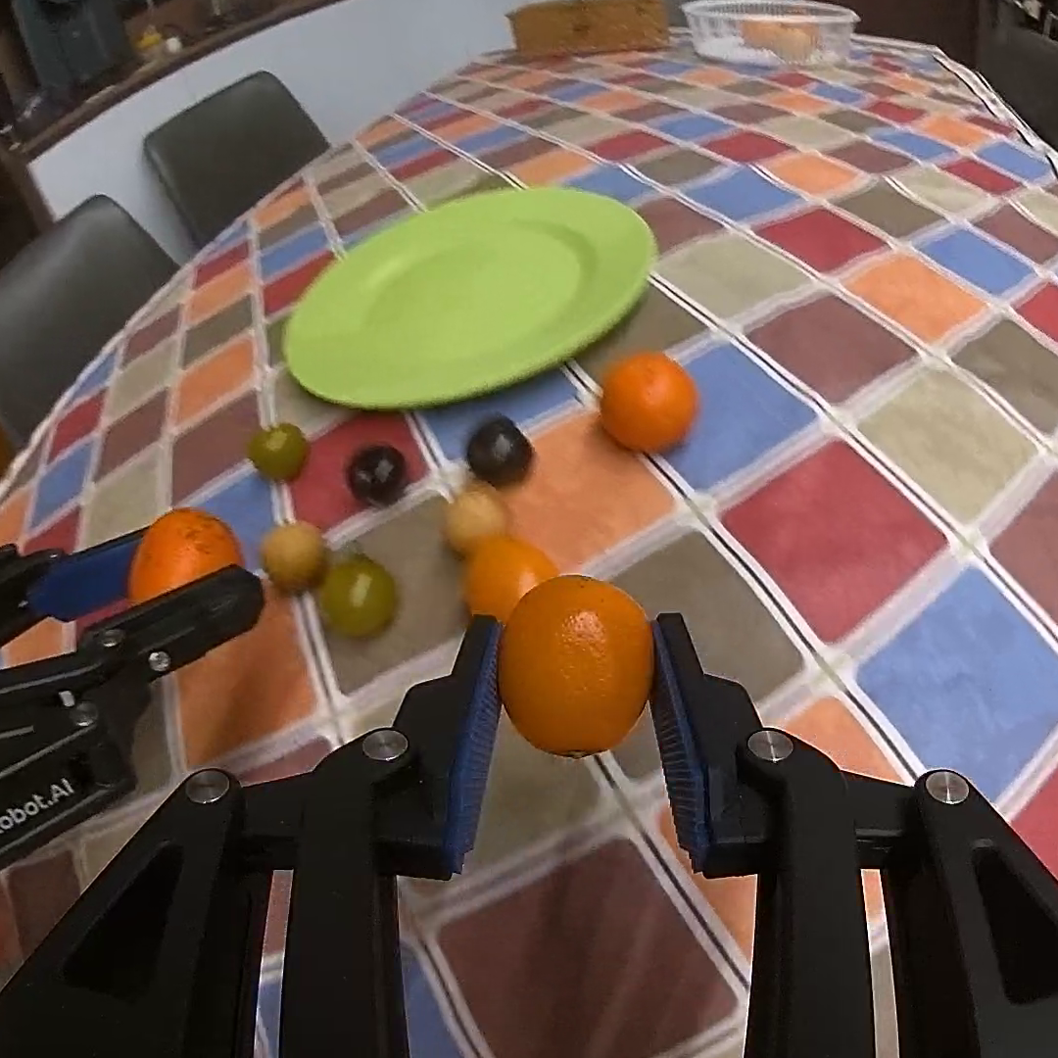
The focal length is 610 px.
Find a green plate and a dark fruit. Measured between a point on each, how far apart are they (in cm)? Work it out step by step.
Green plate: pixel (487, 290), depth: about 33.9 cm
Dark fruit: pixel (498, 450), depth: about 23.3 cm
Offset across the image: about 9.9 cm
Depth offset = 33.9 - 23.3 = 10.6 cm
Total distance = sqrt(offset across the image^2 + depth offset^2) = sqrt(9.9^2 + 10.6^2) = 14.5 cm
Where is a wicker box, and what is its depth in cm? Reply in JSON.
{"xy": [617, 21], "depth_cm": 76.5}
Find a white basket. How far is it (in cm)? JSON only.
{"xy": [732, 29], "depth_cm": 65.0}
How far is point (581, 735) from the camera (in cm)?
10.1
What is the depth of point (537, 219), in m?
0.376
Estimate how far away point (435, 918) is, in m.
0.140
